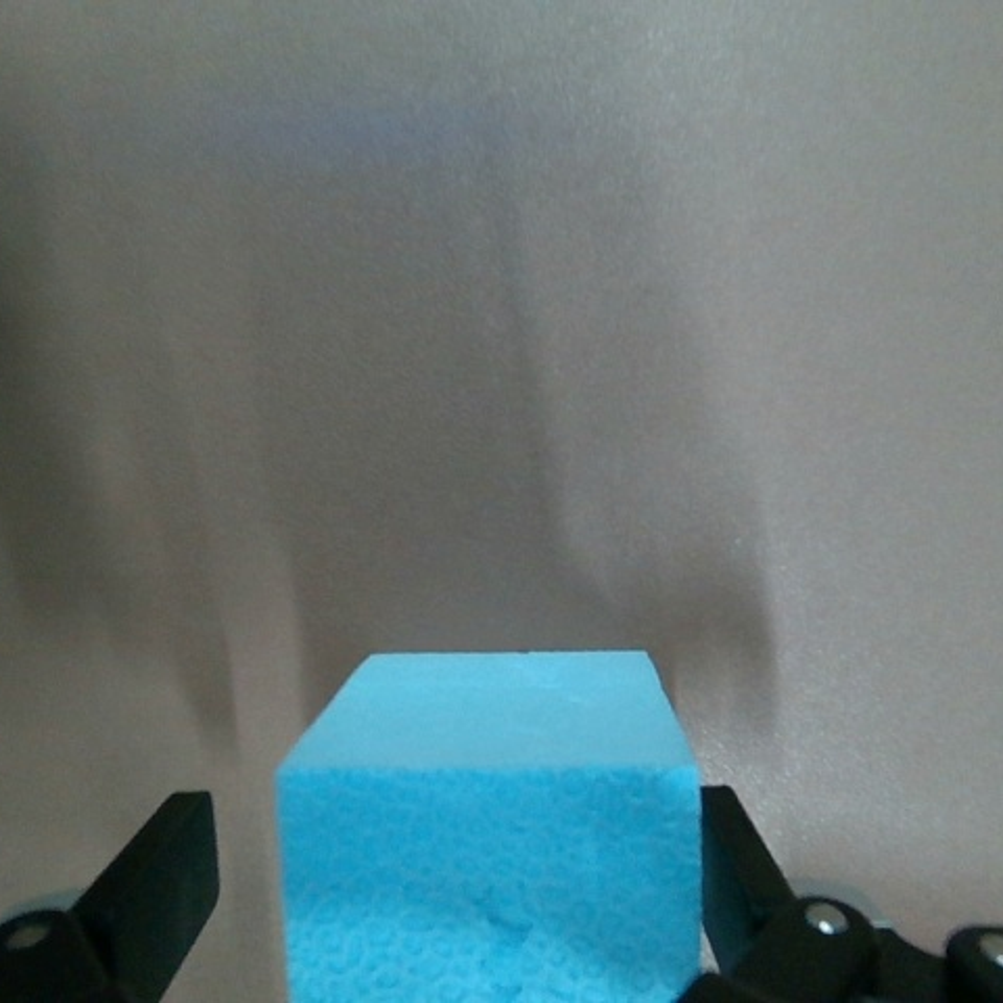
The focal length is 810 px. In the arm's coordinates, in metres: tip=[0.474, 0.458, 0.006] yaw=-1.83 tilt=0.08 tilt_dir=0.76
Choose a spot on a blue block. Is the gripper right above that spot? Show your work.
Blue block: pixel (487, 820)
Spot straight below the gripper: (455, 799)
Gap right in the picture: about 0.011 m
Gap up in the picture: about 0.020 m (measured in the arm's xy plane; from this camera angle, the point appears below the landing spot)
Picture right, in the arm's axes = (cos(yaw), sin(yaw)) = (cos(-1.83), sin(-1.83)) = (-0.256, -0.967)
Picture up, in the arm's axes = (-sin(yaw), cos(yaw)) = (0.967, -0.256)
Move = gap right * picture right + gap up * picture up = 0.011 * (-0.256, -0.967) + 0.020 * (0.967, -0.256) = (0.017, -0.016) m
New position = tip + move = (0.474, 0.458) + (0.017, -0.016) = (0.491, 0.442) m
Distance to move = sqrt(0.017^2 + (-0.016)^2) = 0.023 m
Lined up (within 0.02 m)? 0.023 >= 0.02, so no
